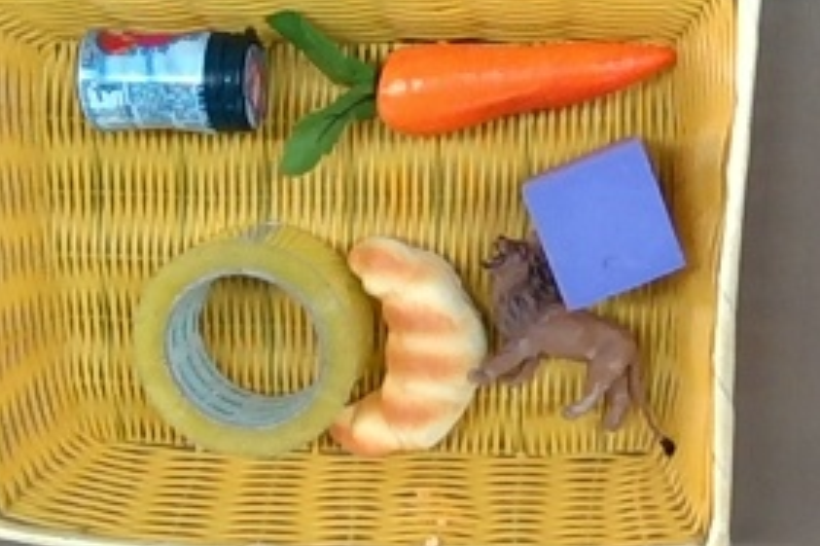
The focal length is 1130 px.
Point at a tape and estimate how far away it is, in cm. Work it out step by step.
Pixel: (231, 418)
Opposite edges: (149, 396), (360, 290)
Apparent size = sqrt((360 - 149)^2 + (396 - 290)^2) = 236 px
True size ≈ 11.9 cm
Depth = focal length * true size / apparent size = 1130 * 11.9 / 236 = 57.0 cm
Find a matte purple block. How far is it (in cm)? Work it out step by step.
Pixel: (599, 214)
Opposite edges: (578, 158), (630, 291)
Apparent size = sqrt((630 - 578)^2 + (291 - 158)^2) = 143 px
True size ≈ 6.6 cm
Depth = focal length * true size / apparent size = 1130 * 6.6 / 143 = 52.2 cm
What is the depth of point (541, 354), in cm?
56.7
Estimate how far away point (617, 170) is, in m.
0.517
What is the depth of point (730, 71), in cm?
50.2
